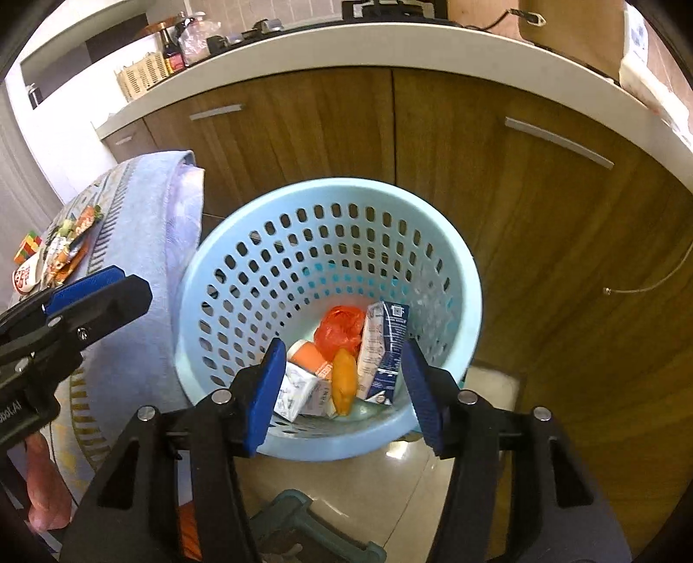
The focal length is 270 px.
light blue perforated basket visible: YES
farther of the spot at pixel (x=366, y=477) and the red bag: the spot at pixel (x=366, y=477)
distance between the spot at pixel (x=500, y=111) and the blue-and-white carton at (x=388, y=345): 30.3 cm
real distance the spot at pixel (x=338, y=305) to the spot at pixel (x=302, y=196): 20.3 cm
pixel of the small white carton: (x=299, y=389)
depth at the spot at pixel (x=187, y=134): 41.7 cm
